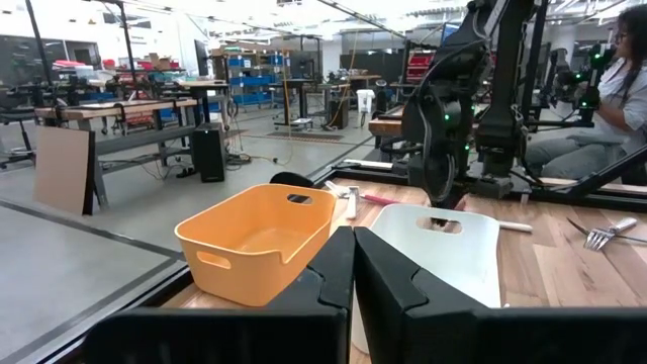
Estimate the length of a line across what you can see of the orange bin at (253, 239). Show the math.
True size ≈ 20.2 cm
Opposite edges: (194, 277), (334, 208)
Size in pixels = √((334 − 194)² + (277 − 208)²) = 156 px
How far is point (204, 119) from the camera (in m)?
4.21
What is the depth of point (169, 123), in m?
4.21
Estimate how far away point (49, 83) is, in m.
2.92
